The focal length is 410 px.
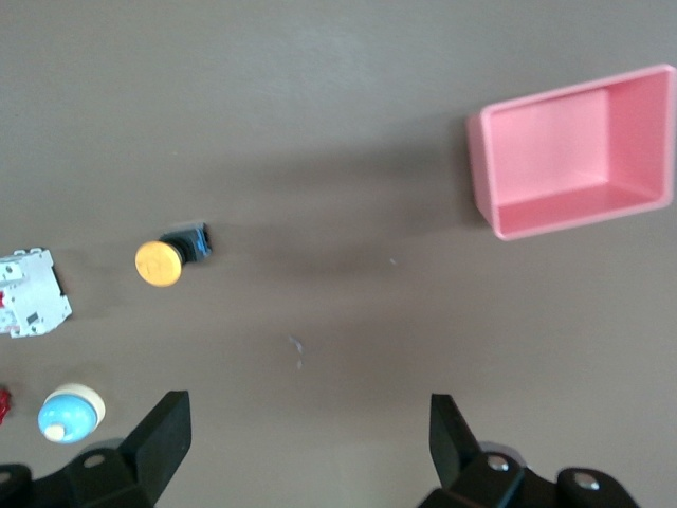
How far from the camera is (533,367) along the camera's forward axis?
0.469 meters

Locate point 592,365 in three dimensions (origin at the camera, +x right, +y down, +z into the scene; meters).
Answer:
(0.291, 0.127, 0.469)

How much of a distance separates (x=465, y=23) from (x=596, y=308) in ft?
1.064

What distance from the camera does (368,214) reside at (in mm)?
409

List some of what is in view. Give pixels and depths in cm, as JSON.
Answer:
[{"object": "yellow-capped button", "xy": [158, 261], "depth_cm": 34.0}]

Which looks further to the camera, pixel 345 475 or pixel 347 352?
pixel 345 475

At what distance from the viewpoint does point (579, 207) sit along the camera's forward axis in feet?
1.206

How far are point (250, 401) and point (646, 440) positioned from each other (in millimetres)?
492

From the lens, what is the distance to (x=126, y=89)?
369 millimetres

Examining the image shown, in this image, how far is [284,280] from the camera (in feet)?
1.415

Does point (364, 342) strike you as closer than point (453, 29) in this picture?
No

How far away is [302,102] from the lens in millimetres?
374

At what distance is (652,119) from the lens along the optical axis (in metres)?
0.331

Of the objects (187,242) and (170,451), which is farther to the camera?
(187,242)

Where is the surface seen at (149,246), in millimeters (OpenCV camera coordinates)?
(-159, -8, 338)

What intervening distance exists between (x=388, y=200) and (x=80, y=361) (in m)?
0.389

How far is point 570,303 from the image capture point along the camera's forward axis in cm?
44.3

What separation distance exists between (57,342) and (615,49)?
2.082 ft
